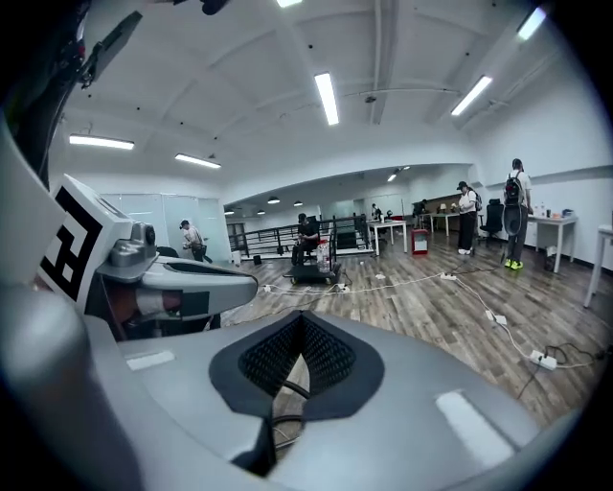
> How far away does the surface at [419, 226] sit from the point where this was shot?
around 503.2 cm
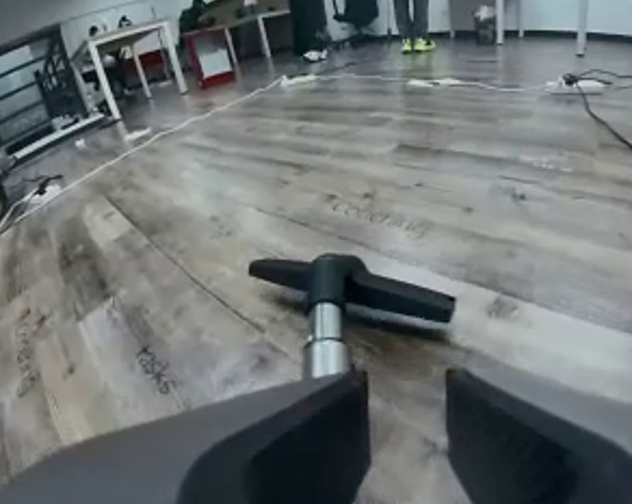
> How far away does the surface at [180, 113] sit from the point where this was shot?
around 195.0 cm
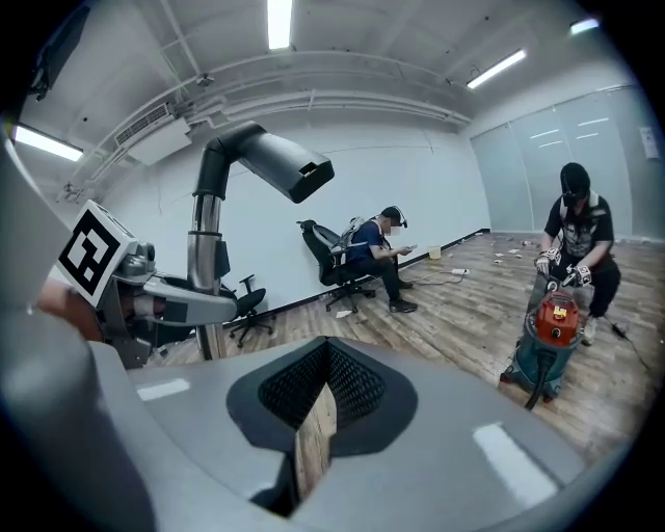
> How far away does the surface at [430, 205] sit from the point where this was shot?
around 257.4 cm
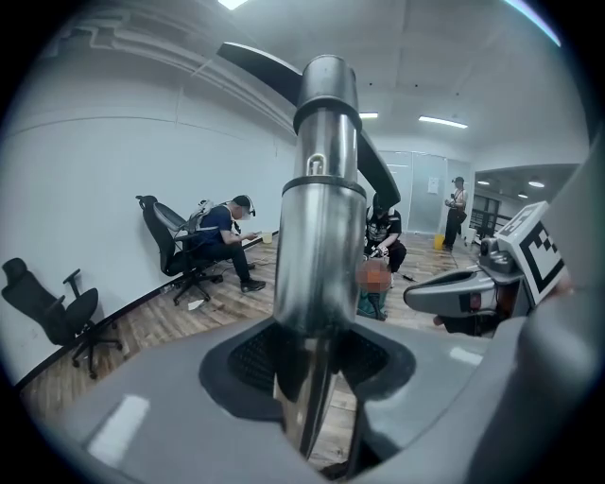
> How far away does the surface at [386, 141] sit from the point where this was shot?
around 329.1 cm
